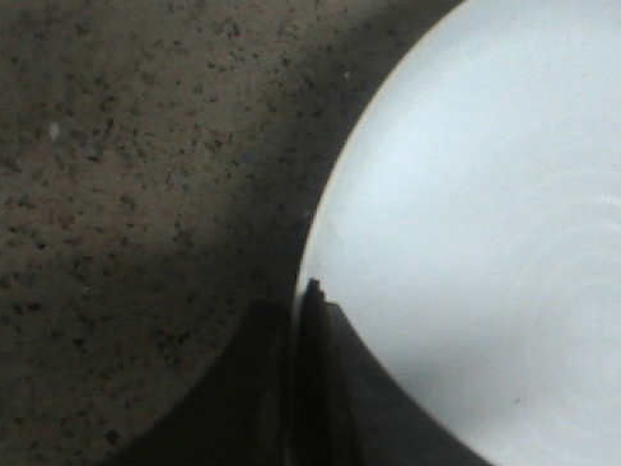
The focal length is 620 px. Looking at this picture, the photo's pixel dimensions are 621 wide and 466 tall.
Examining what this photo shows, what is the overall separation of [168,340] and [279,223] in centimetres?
3.9

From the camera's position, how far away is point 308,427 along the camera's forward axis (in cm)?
10.1

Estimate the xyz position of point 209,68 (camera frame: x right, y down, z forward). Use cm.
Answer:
(-2.5, -4.1, 15.3)

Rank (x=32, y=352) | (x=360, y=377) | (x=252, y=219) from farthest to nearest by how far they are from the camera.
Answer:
(x=252, y=219), (x=32, y=352), (x=360, y=377)

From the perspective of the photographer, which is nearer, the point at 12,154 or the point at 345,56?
the point at 12,154

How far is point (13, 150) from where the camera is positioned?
135 mm

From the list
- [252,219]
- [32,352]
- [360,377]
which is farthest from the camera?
[252,219]

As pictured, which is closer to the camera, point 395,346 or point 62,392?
point 62,392

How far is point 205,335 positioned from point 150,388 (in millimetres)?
17

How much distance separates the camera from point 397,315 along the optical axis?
160 millimetres

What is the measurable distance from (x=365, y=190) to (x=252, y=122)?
0.033 m

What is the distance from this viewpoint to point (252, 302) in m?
0.154

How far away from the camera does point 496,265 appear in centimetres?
17.1

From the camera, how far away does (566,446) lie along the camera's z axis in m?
0.178

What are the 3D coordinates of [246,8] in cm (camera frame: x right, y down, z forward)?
(-1.7, -5.8, 15.8)

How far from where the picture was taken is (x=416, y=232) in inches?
6.38

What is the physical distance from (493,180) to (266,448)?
0.119m

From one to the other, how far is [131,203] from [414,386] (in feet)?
0.274

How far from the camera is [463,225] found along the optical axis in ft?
0.549

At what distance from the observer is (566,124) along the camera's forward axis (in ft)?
0.578

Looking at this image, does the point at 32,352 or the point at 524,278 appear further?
the point at 524,278

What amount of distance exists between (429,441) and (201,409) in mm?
28

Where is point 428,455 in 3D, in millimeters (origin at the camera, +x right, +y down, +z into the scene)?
(13, 25, 72)
